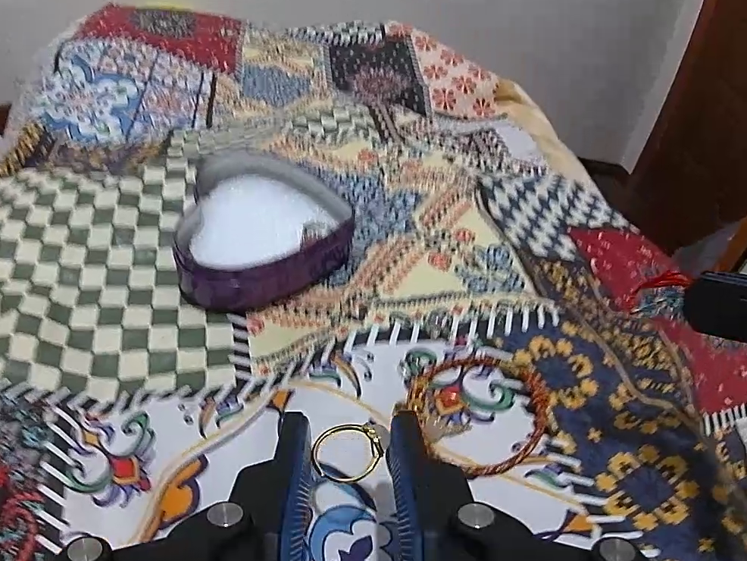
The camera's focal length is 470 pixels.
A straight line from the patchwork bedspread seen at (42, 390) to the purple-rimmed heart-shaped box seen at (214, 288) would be 10.0 centimetres long.
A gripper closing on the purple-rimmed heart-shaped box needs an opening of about 9.3 centimetres.
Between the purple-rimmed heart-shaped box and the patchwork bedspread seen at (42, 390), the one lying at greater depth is the purple-rimmed heart-shaped box.
